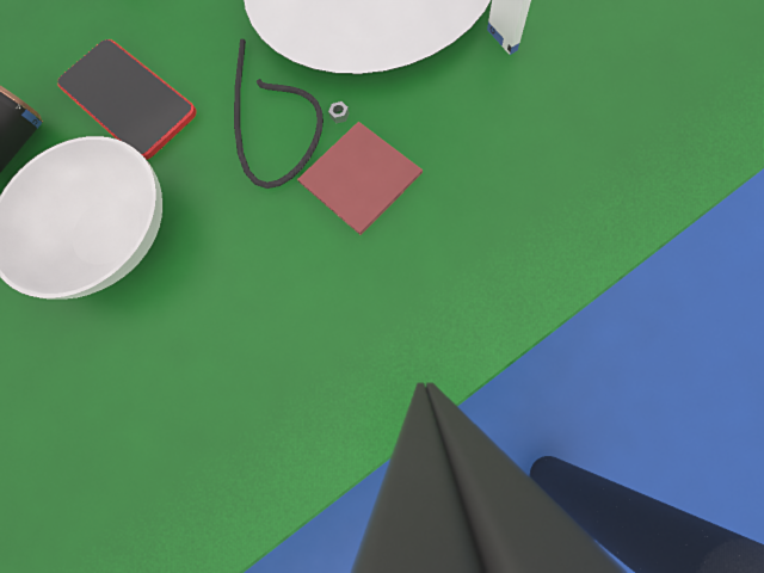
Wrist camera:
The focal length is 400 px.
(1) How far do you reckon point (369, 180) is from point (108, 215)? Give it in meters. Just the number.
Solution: 0.246
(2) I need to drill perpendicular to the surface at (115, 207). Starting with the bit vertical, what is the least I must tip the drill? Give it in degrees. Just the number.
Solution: 0
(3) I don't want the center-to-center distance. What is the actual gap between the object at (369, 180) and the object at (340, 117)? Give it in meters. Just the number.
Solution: 0.013
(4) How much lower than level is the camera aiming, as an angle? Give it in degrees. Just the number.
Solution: 73
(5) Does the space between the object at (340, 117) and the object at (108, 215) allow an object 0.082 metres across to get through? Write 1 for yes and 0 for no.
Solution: 1
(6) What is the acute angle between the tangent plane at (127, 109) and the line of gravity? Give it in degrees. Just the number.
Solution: 90
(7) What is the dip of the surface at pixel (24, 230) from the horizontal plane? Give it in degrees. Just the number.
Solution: 46
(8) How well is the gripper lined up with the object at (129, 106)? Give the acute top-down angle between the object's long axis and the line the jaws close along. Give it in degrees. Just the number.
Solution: 42
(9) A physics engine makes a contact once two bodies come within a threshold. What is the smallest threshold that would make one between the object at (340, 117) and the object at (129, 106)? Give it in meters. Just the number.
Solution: 0.137
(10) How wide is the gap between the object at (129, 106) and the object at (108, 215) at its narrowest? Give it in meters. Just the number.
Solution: 0.019
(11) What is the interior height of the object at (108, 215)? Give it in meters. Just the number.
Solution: 0.037
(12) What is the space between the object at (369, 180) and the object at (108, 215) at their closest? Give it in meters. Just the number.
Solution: 0.114
